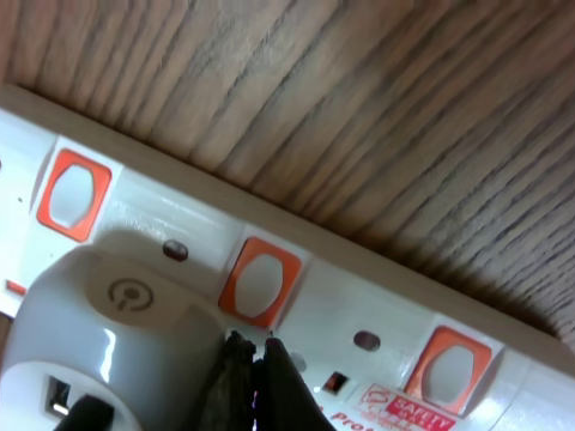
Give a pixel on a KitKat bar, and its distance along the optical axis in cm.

No KitKat bar in view

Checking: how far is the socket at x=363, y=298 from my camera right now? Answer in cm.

About 10 cm

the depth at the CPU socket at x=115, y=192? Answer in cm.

No CPU socket in view

